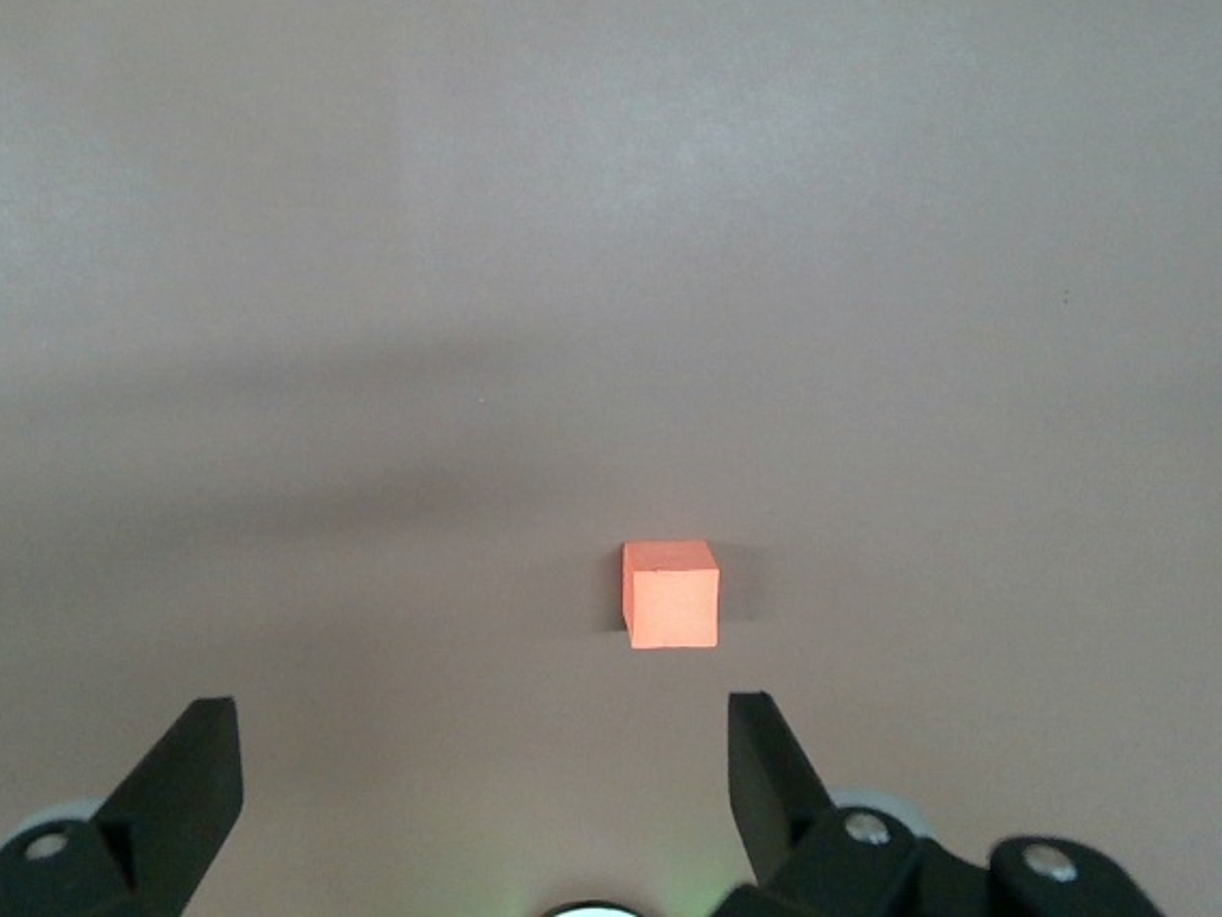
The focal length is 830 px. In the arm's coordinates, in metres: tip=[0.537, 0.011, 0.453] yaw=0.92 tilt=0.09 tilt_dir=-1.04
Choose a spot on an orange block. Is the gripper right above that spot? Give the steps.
Orange block: at (671, 578)
Spot straight below the gripper: (540, 360)
Error right in the picture ≈ 0.092 m
Error up in the picture ≈ -0.151 m
Picture right, in the arm's axes = (cos(yaw), sin(yaw)) = (cos(0.92), sin(0.92)) = (0.606, 0.796)
Picture up, in the arm's axes = (-sin(yaw), cos(yaw)) = (-0.796, 0.606)
Move = error right × picture right + error up × picture up = 0.092 × (0.606, 0.796) + (-0.151) × (-0.796, 0.606) = (0.176, -0.018) m
New position = tip + move = (0.537, 0.011) + (0.176, -0.018) = (0.713, -0.007) m
Distance to move = √(0.176² + (-0.018)²) = 0.177 m
Lined up (within 0.02 m)? 0.177 ≥ 0.02, so no
